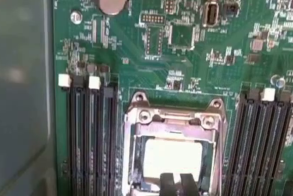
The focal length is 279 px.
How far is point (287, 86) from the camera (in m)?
0.194
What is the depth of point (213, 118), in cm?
19.8
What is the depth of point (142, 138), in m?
0.204
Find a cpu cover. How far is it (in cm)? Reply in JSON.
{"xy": [174, 119], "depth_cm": 20.0}
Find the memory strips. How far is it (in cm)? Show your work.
Location: (270, 135)
Opposite edges: (231, 147), (280, 155)
Apparent span = √((280 − 231)² + (155 − 147)²) = 50 px
True span ≈ 3.8 cm
Depth = focal length × true span ÷ apparent span = 279 × 3.8 ÷ 50 = 21.2 cm
